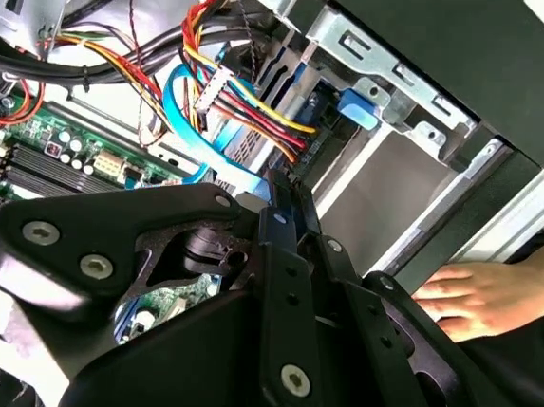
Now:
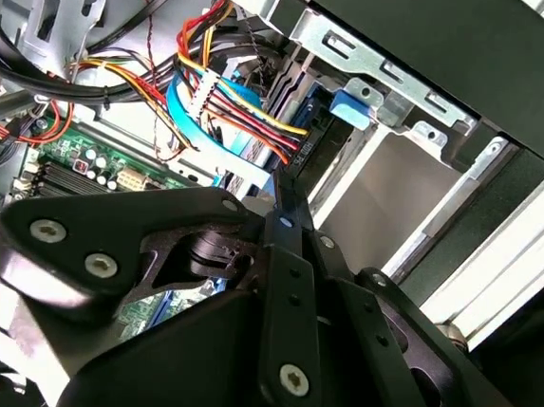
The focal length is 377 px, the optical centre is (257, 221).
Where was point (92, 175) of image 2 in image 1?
[66, 159]
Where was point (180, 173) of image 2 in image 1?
[160, 157]
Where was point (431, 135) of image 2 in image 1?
[431, 135]
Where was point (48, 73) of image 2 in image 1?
[17, 48]
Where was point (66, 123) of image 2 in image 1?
[38, 104]
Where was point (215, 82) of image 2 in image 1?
[228, 79]
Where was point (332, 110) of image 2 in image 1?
[342, 109]
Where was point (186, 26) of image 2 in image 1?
[191, 13]
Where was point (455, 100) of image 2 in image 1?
[459, 103]
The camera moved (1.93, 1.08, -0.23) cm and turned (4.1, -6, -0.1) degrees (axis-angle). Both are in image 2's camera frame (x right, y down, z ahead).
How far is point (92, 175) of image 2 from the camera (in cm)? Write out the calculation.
In image 1: (66, 159)
Lens distortion: small
Corrected for the turn = (66, 159) rotated by (-4.1, 6, 0.1) degrees = (115, 188)
Disparity in x = 115 - 92 = 23 px
Pixels from centre = 115 - 257 = -142 px
Depth = (focal length × move right - pixels from centre × move ahead) / disparity = (377 × 1.93 - (-142) × (-0.23)) / 23 = (727.61 - 32.66) / 23 = 694.95 / 23 = 30.2 cm
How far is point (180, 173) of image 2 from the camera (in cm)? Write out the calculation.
In image 1: (160, 157)
Lens distortion: small
Corrected for the turn = (160, 157) rotated by (-4.1, 6, 0.1) degrees = (202, 185)
Disparity in x = 202 - 180 = 22 px
Pixels from centre = 202 - 257 = -55 px
Depth = (focal length × move right - pixels from centre × move ahead) / disparity = (377 × 1.93 - (-55) × (-0.23)) / 22 = (727.61 - 12.65) / 22 = 714.96 / 22 = 32.5 cm
